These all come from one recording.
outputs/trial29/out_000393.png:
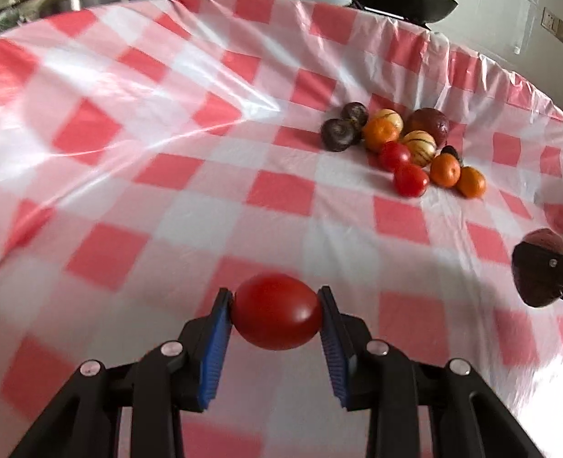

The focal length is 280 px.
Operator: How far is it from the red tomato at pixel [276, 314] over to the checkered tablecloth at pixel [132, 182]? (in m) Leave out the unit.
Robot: 0.213
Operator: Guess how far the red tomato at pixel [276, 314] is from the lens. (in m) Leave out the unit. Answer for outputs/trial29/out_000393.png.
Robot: 0.102
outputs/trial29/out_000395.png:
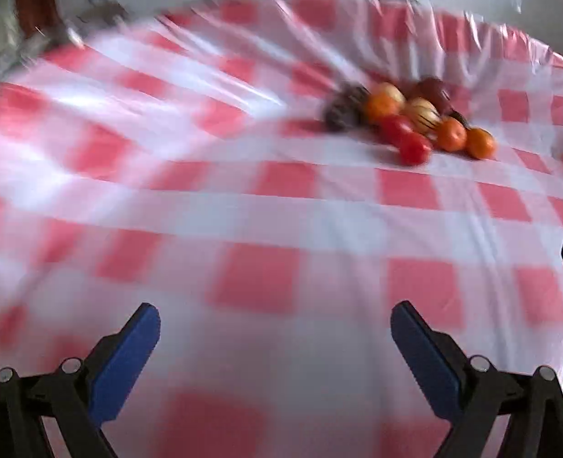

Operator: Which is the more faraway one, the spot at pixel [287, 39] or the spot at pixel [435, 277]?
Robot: spot at pixel [287, 39]
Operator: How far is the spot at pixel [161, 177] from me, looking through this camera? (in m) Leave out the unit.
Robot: 0.279
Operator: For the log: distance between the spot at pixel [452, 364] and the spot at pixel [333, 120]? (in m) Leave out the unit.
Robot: 0.291
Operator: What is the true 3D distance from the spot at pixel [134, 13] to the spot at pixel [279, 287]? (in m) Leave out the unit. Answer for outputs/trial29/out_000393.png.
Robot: 0.365
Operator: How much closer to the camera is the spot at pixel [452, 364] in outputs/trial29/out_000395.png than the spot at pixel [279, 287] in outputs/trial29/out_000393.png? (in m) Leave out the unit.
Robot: 0.043
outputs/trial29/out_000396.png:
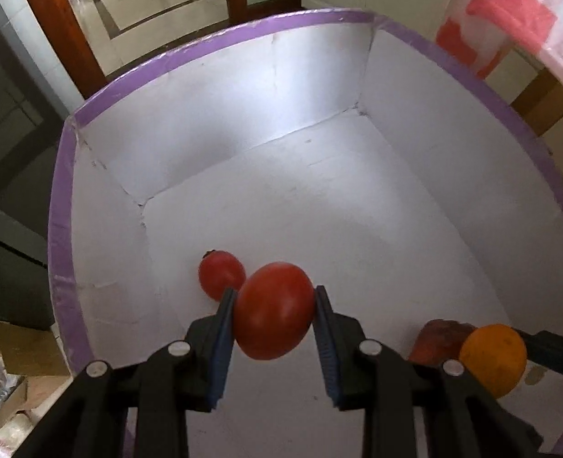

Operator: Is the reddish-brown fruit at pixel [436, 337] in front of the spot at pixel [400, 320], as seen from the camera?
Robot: Yes.
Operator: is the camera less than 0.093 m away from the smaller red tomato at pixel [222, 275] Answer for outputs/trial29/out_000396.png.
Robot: No.
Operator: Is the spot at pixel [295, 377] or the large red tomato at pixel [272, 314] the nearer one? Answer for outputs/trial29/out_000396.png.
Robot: large red tomato at pixel [272, 314]
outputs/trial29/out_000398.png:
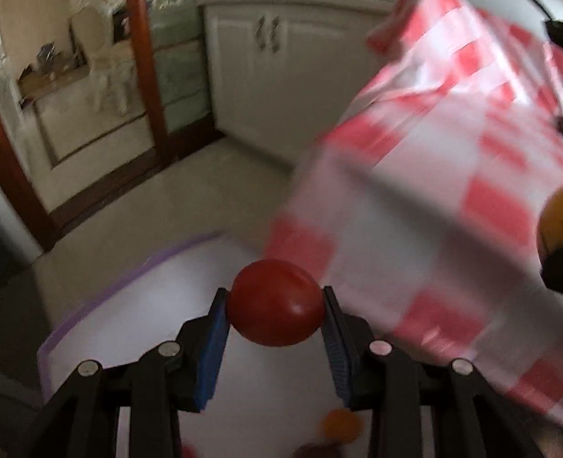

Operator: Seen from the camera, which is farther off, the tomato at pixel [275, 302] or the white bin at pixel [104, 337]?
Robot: white bin
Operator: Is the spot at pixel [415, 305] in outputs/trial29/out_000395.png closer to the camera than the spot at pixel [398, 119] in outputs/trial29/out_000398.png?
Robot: Yes.
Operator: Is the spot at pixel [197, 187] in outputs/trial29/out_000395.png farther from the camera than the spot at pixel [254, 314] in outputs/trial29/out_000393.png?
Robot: Yes.
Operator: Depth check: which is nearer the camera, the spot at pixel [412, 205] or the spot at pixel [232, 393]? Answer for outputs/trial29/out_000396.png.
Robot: spot at pixel [232, 393]
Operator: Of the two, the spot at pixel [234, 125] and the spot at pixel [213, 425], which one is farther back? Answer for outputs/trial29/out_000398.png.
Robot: spot at pixel [234, 125]
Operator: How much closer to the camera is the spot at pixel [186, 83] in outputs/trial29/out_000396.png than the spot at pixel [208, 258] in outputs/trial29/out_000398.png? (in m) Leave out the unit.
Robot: 0.130
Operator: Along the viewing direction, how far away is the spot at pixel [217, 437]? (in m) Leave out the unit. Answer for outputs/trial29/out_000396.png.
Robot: 0.141
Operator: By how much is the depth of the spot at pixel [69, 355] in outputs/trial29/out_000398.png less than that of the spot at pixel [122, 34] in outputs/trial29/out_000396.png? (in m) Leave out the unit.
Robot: 1.023
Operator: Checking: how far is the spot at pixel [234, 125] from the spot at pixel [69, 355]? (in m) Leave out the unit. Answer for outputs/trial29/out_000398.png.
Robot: 1.250
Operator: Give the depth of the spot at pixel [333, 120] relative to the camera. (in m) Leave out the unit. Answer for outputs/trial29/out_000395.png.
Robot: 0.304
